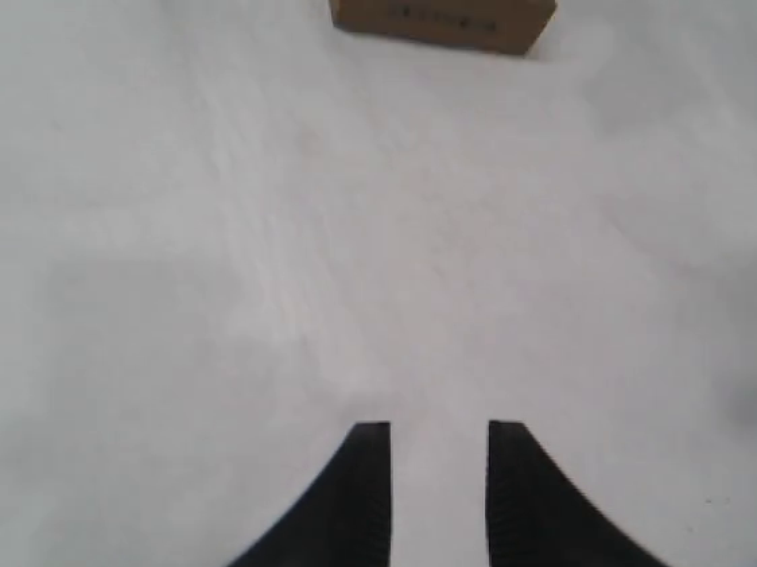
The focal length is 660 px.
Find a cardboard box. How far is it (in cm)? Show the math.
Position in the image: (499, 26)
Opposite edges: (342, 27), (543, 27)
Span in pixels = 543 - 342 = 201 px
Actual span ~ 14.1 cm
Distance = focal length * actual span / span in pixels = 660 * 14.1 / 201 = 46.3 cm
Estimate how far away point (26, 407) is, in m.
0.292
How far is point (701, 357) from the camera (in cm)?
44.0
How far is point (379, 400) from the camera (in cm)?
34.9
